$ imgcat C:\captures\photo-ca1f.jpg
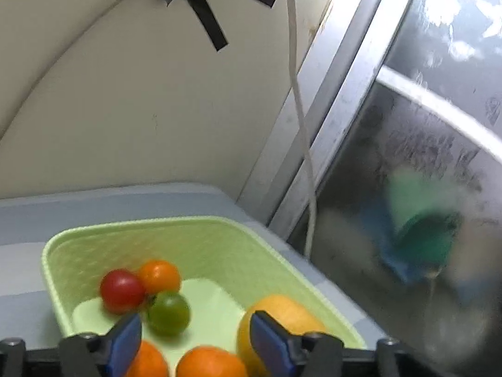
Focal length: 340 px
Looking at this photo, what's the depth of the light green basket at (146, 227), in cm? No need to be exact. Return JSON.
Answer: {"estimate_cm": 24}
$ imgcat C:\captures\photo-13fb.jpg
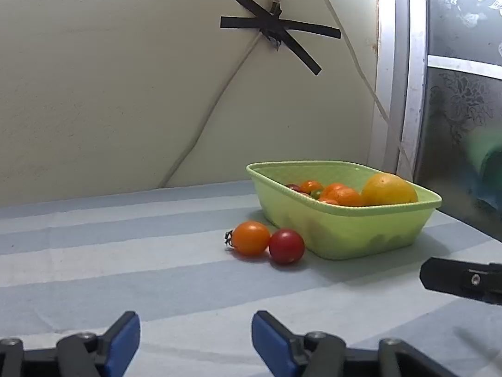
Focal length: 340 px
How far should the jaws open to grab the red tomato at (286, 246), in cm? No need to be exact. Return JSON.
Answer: {"estimate_cm": 3}
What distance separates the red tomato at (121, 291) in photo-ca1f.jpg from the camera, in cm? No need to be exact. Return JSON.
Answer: {"estimate_cm": 22}
